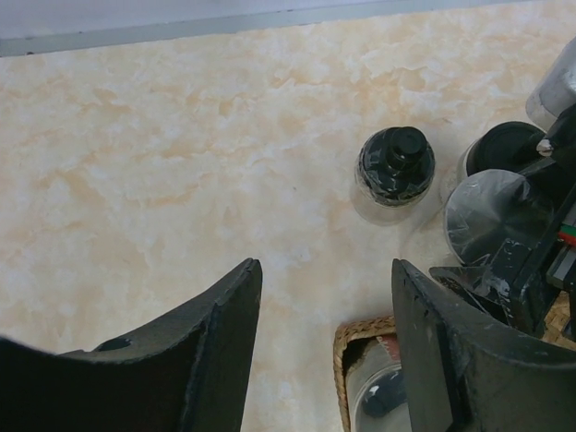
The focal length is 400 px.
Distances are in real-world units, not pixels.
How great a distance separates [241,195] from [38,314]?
0.24m

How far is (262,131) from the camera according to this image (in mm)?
429

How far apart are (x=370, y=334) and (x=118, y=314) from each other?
25.3 centimetres

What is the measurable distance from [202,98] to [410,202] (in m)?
0.26

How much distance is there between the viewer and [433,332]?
0.292ft

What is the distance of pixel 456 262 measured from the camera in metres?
0.24

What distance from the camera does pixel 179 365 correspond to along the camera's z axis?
0.07 metres

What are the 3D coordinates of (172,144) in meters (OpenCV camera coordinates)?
(-0.122, -0.076, 0.438)

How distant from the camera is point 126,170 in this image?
0.44 meters

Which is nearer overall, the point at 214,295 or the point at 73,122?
the point at 214,295

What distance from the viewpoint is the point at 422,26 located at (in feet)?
1.41

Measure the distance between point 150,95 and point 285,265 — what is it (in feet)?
0.79

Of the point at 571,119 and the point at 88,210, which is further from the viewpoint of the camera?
the point at 88,210

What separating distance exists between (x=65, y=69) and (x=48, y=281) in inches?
9.23

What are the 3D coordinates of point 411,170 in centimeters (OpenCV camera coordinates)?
(8.9, -3.3, 28.1)

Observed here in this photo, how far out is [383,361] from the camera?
0.796ft

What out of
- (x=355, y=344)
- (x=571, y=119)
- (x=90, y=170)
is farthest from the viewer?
(x=90, y=170)

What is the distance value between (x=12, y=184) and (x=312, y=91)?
13.22 inches

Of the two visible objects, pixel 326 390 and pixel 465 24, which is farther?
pixel 465 24

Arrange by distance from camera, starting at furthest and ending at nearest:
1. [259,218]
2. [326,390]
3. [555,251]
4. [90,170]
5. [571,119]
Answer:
[90,170], [259,218], [326,390], [555,251], [571,119]

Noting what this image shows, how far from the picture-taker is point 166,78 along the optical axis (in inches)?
17.84

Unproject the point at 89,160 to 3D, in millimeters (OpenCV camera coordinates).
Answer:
(-212, -60, 446)

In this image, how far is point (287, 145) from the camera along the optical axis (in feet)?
1.39
